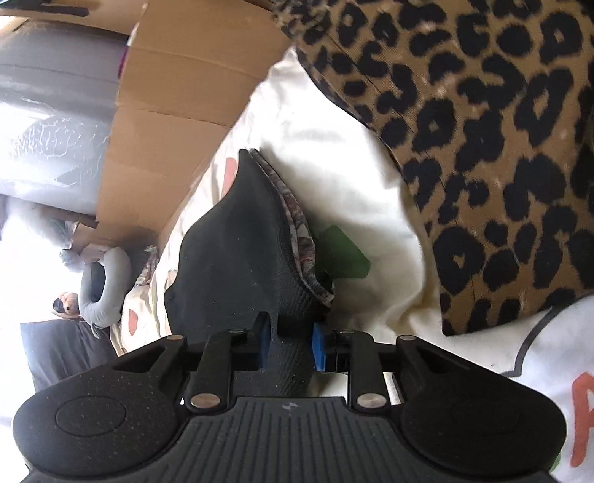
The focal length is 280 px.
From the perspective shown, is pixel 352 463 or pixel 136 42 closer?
pixel 352 463

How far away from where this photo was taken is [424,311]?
0.14 m

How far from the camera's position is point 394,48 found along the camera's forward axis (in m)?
0.11

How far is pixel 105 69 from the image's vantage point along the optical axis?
43.2cm

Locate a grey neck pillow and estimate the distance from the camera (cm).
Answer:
(100, 287), 78.9 cm

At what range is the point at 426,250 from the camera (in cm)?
14.2

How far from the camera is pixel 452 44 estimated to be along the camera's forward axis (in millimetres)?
91

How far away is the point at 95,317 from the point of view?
2.324ft

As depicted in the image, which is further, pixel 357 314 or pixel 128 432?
pixel 357 314

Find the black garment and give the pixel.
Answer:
(241, 253)

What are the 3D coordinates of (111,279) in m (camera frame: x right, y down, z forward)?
(-0.556, 0.108, 0.728)

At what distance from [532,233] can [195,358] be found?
13.2 centimetres

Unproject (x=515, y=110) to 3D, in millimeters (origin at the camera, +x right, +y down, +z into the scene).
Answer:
(89, -54, 82)

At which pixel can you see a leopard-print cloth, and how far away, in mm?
(484,127), 97 mm

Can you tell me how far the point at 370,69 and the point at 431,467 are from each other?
154mm

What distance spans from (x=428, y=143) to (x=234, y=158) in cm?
31.1

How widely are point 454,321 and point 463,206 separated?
5.2 centimetres

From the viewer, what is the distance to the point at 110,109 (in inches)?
17.90

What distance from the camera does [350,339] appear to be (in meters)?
0.09

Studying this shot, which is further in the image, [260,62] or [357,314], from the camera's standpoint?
[260,62]
